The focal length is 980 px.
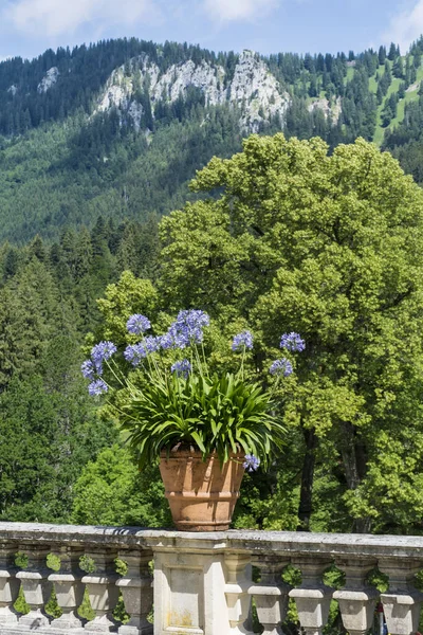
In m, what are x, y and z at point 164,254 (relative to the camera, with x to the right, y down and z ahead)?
(-1.35, -1.80, 28.14)

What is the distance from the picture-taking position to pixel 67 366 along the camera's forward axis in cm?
7619

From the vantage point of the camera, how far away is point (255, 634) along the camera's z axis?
5941 mm

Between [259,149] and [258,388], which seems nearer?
[258,388]

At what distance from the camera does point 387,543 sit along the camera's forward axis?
17.0ft

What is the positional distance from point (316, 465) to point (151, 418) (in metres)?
22.5

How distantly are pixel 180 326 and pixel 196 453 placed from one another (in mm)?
1550

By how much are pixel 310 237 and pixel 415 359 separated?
4.37m

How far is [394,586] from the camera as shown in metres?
5.24

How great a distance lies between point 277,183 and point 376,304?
472cm

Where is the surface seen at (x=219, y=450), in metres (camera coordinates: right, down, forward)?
(0.05, 0.79, 5.85)

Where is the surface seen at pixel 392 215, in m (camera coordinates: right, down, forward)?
(5.00, -2.81, 27.14)

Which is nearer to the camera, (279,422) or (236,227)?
(279,422)

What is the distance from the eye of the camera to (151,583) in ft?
20.2

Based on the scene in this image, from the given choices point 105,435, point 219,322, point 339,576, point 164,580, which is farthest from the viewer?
point 105,435

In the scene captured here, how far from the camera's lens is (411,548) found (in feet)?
16.7

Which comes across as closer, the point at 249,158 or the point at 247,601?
the point at 247,601

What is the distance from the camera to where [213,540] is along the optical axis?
227 inches

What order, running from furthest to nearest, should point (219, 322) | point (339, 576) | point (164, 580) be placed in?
point (219, 322)
point (339, 576)
point (164, 580)

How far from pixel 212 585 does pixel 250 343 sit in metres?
1.99

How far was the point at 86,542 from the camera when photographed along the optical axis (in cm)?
621

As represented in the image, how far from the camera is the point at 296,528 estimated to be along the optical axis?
79.8 feet

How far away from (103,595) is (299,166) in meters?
23.2
